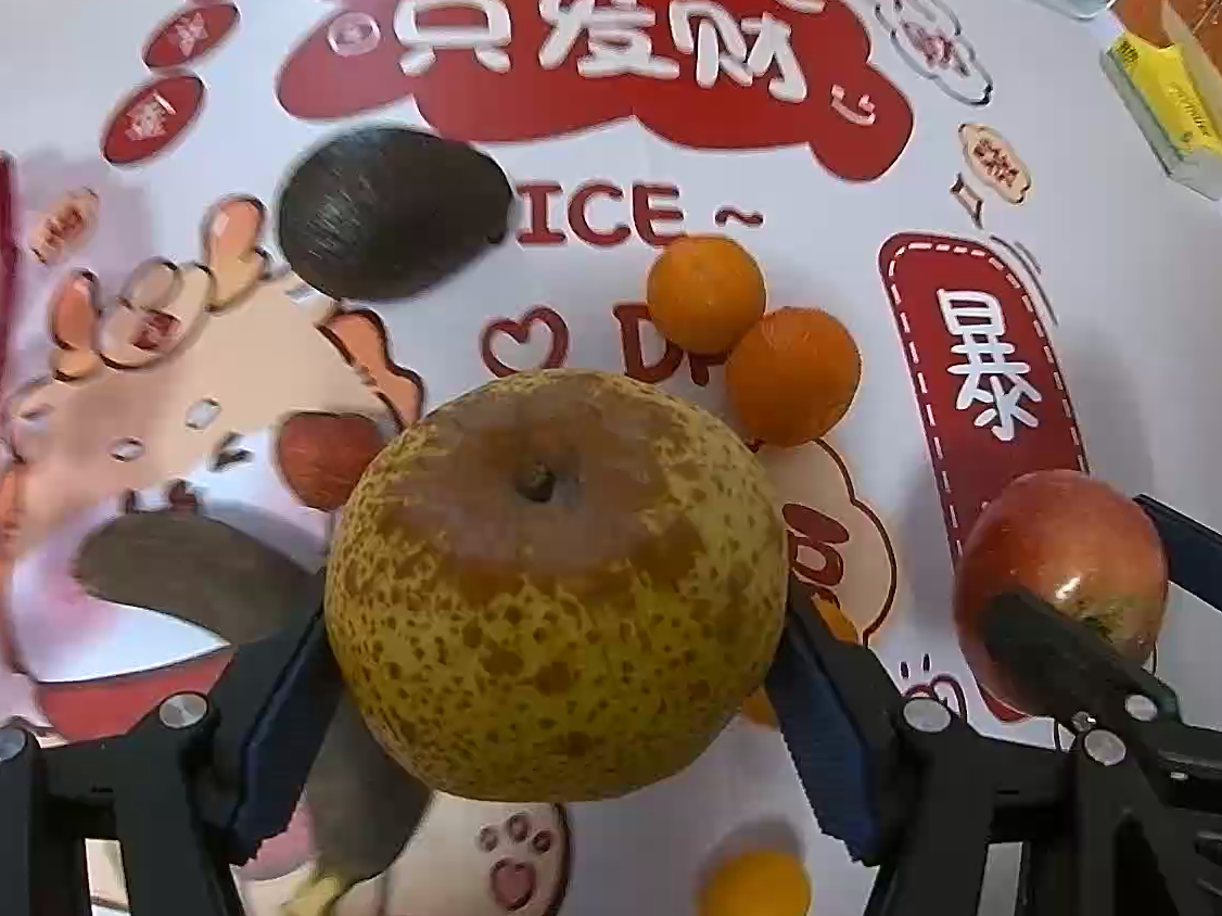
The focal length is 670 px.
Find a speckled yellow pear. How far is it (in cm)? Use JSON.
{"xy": [557, 590], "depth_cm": 7.2}
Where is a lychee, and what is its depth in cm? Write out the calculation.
Location: (323, 460)
Opposite edges: (291, 493), (346, 413)
Size in pixels = √((346 − 291)² + (493 − 413)²) = 97 px
Actual size ≈ 2.8 cm
Depth = focal length × actual size ÷ size in pixels = 670 × 2.8 ÷ 97 = 19.3 cm
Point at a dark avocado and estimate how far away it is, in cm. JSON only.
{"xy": [389, 227], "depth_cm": 19.0}
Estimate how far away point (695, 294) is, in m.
0.203
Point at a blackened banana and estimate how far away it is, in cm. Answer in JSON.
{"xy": [193, 580], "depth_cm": 16.0}
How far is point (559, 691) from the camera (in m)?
0.070
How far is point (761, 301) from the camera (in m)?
0.206
